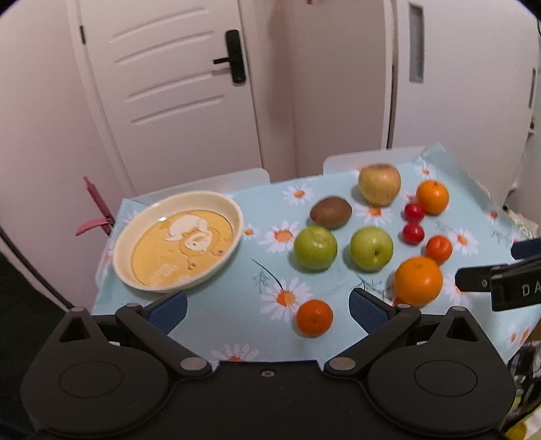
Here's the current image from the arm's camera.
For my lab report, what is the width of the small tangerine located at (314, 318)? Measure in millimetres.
Roughly 37 mm.
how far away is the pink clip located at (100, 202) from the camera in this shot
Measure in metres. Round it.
0.49 m, roughly.
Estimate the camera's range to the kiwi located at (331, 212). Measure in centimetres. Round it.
33 cm or so.
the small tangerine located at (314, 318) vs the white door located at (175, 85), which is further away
Looks like the white door.
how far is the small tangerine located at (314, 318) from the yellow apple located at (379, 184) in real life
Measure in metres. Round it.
About 0.23 m apart.
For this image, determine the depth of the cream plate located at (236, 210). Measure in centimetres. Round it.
I'd estimate 35 cm.
